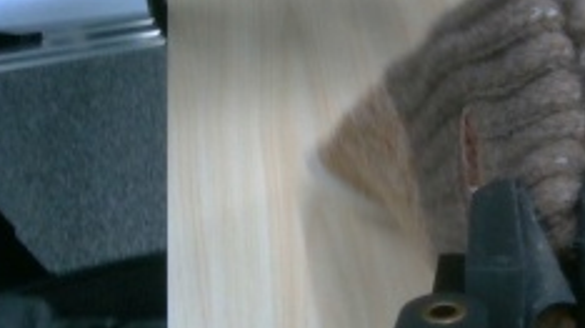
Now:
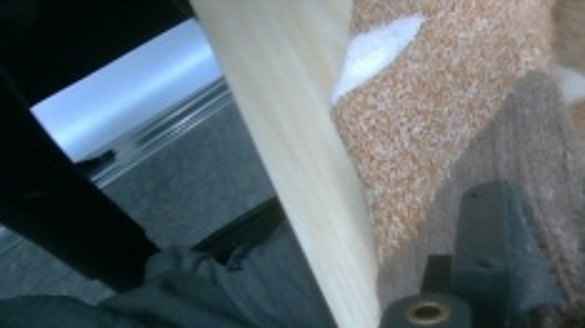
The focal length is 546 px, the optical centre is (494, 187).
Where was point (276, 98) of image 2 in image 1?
[217, 249]
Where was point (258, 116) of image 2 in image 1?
[186, 266]
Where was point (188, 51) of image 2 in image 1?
out of view
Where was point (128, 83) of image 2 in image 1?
out of view
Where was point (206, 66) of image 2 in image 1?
out of view
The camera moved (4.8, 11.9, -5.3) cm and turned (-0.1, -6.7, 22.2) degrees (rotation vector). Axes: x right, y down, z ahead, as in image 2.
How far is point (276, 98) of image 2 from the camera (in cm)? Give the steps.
In image 1: (217, 249)
Lens distortion: small
With the camera's turn undone = (217, 249) rotated by (0.1, 6.7, -22.2) degrees = (333, 329)
Shift in y = 329 − 98 = 231 px
Pixels from centre = 329 − 187 = 142 px
Depth = (focal length × move down − pixels from centre × move ahead) ÷ shift = (546 × 11.9 − 142 × (-5.3)) ÷ 231 = (6497.4 − (-752.6)) ÷ 231 = 7250 ÷ 231 = 31.4 cm
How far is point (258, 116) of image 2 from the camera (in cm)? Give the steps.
In image 1: (186, 266)
Lens distortion: small
With the camera's turn undone = (186, 266) rotated by (0.1, 6.7, -22.2) degrees = (313, 354)
Shift in y = 354 − 116 = 238 px
Pixels from centre = 354 − 187 = 167 px
Depth = (focal length × move down − pixels from centre × move ahead) ÷ shift = (546 × 11.9 − 167 × (-5.3)) ÷ 238 = (6497.4 − (-885.1)) ÷ 238 = 7382.5 ÷ 238 = 31.0 cm
